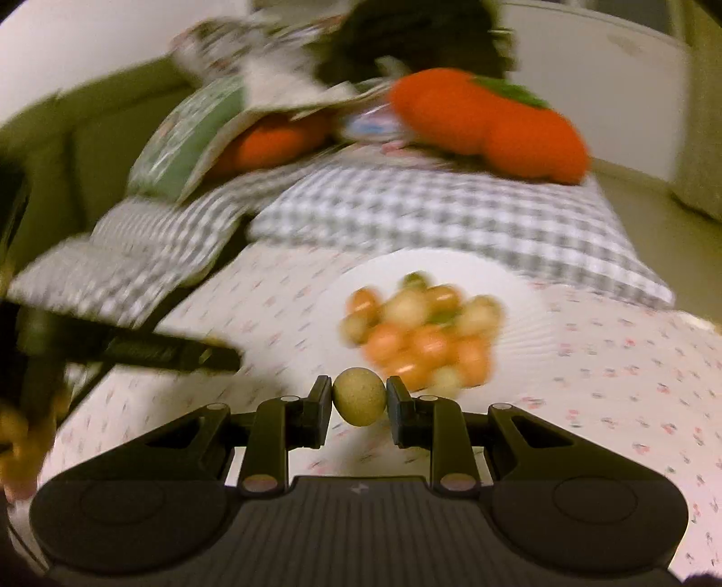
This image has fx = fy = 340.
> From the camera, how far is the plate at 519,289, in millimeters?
Roughly 298 mm.
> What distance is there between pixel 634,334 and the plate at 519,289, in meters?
approx 0.159 m
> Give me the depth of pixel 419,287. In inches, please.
It's 12.4 in away.
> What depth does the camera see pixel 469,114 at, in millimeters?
Somewhere near 400 mm.
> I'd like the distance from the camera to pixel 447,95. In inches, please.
Looks like 16.4 in.
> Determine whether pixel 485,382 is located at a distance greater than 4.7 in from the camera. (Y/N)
Y
